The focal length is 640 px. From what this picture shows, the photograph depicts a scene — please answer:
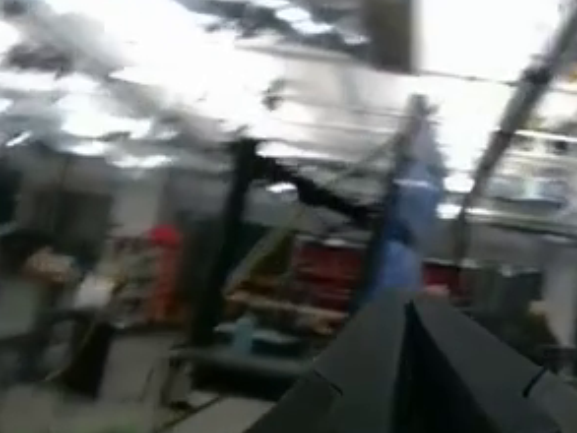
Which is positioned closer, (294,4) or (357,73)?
(294,4)

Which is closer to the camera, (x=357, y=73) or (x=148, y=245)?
(x=357, y=73)

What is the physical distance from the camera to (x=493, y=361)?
7.6cm

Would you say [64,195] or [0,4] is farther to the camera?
[64,195]

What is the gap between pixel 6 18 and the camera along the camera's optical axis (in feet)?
12.749

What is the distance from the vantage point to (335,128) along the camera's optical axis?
4.269 m

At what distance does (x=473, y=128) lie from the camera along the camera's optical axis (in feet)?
12.642

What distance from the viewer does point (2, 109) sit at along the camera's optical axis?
4236mm

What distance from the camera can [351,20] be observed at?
3.353 m

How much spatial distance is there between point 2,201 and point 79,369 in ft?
4.081

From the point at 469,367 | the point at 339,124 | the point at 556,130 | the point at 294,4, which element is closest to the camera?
the point at 469,367

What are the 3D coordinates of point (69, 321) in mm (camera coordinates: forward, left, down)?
(4140, 1351, 658)

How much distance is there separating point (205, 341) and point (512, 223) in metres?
3.256

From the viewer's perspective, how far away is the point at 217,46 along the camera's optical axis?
3768 millimetres

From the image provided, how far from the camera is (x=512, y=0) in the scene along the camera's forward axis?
3.003 metres

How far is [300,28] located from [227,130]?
1174mm

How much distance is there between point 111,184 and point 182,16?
1299 millimetres

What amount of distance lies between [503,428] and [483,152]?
406.6 centimetres

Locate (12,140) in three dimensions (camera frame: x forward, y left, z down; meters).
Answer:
(4.261, 1.753, -0.489)

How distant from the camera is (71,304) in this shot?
4154mm

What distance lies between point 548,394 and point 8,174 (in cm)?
453.1

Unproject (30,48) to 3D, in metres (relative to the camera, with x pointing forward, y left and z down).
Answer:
(4.098, 1.586, -1.047)

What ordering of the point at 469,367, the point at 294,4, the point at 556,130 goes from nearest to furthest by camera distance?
the point at 469,367
the point at 294,4
the point at 556,130
